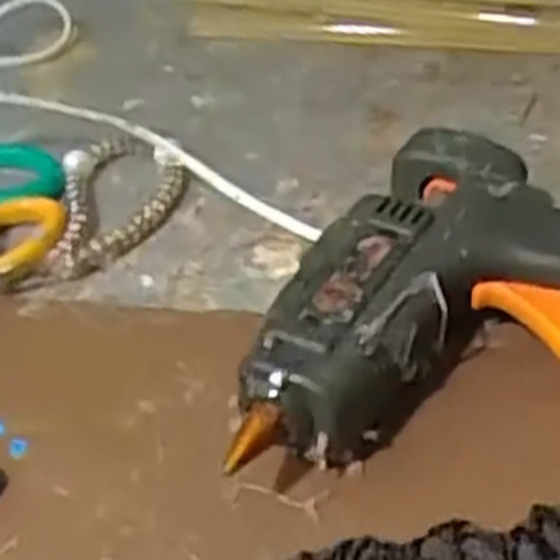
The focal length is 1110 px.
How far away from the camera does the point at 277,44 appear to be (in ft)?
1.958

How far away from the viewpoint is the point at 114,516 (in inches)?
14.29

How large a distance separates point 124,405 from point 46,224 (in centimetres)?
11.6

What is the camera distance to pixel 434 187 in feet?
1.427

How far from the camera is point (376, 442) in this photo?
1.213 feet

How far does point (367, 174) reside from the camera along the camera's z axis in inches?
19.48

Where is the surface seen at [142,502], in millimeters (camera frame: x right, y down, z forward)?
(-44, 72, 366)

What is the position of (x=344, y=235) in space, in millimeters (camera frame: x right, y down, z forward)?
(23, -16, 392)

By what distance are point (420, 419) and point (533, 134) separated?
0.607 feet

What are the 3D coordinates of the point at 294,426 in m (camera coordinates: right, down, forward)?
(0.005, 0.046, 0.350)

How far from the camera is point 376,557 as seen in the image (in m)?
0.218

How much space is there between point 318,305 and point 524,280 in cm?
8.0

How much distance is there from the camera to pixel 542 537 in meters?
0.220

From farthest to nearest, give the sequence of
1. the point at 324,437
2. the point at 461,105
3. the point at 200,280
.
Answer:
the point at 461,105 → the point at 200,280 → the point at 324,437

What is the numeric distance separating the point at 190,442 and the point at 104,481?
31 mm

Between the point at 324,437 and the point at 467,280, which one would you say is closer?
the point at 324,437

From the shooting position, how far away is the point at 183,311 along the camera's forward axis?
44.0cm

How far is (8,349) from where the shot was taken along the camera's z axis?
0.433m

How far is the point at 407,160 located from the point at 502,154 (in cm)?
4.0

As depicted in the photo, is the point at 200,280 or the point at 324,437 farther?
the point at 200,280

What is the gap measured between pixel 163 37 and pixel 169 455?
304 millimetres

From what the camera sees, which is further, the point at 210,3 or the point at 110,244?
the point at 210,3

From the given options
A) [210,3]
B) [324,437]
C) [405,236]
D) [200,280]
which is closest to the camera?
[324,437]
